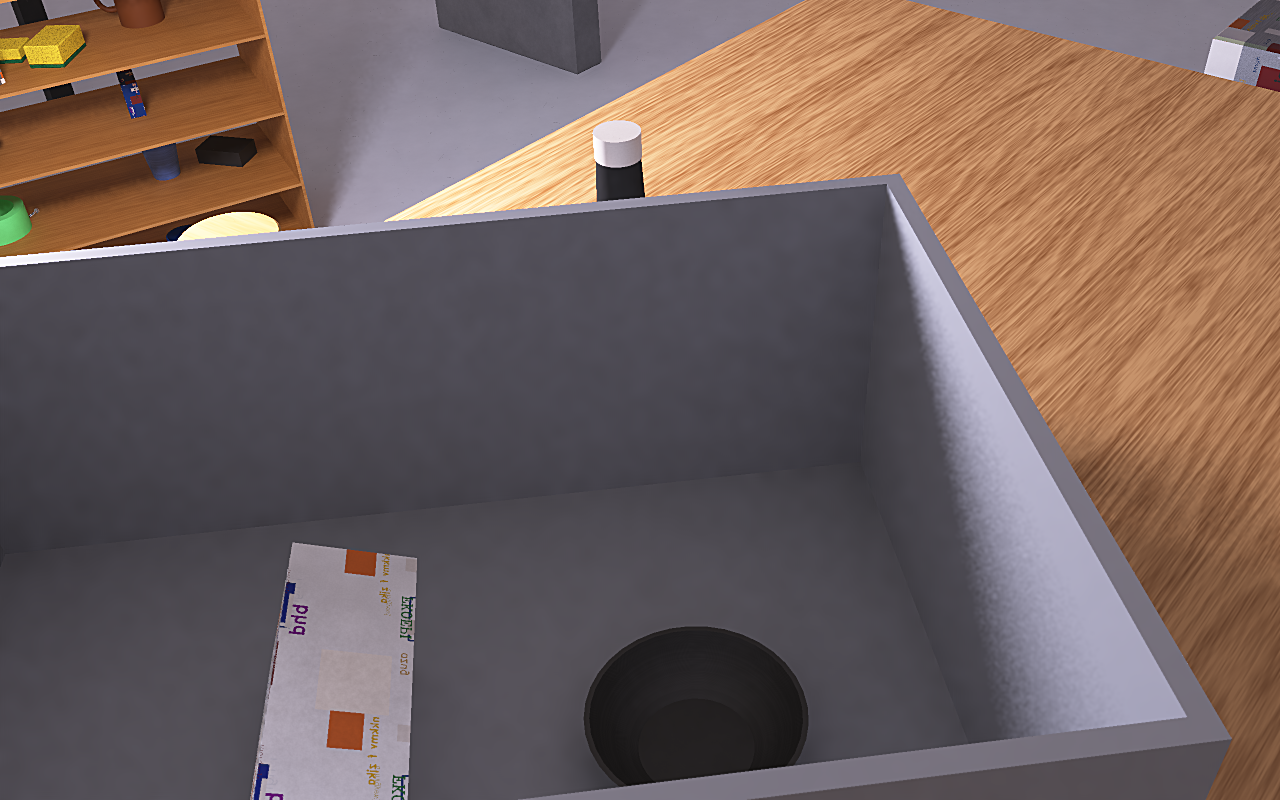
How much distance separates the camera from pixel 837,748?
approx. 666 millimeters
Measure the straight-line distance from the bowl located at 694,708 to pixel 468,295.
approx. 274 millimeters
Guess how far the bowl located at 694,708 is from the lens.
approx. 686 millimeters
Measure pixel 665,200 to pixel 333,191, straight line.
approx. 2138 millimeters
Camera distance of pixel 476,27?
approx. 3302 millimeters
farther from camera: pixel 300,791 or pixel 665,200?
pixel 665,200
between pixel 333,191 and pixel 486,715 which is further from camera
pixel 333,191
